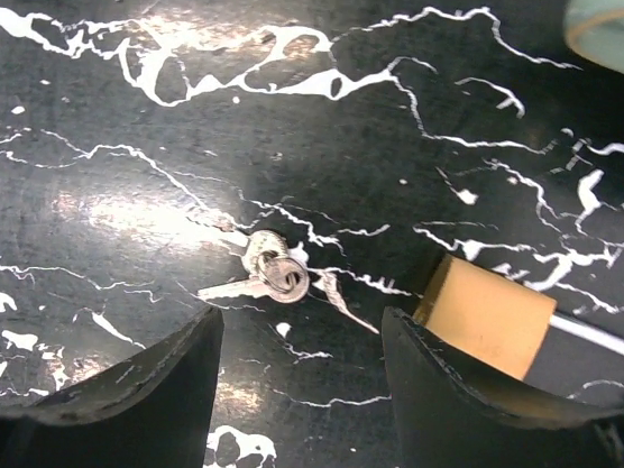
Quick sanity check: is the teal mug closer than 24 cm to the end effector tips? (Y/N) Y
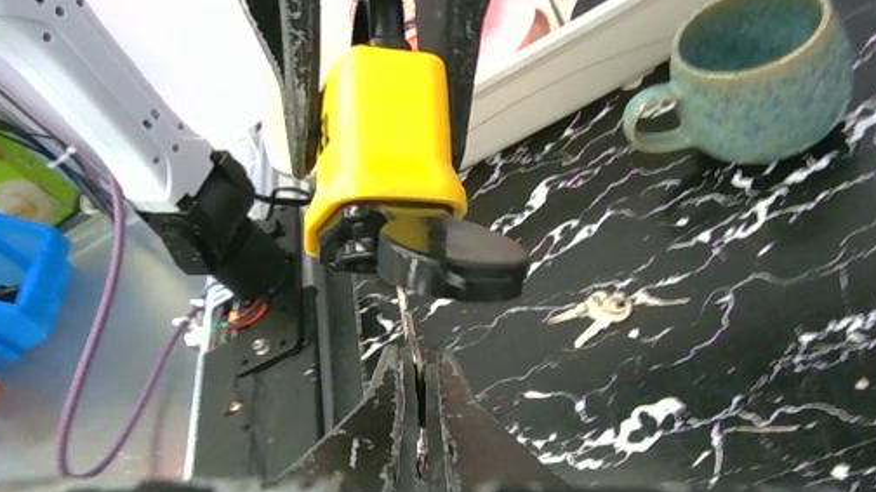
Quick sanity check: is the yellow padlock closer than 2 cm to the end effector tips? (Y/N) N
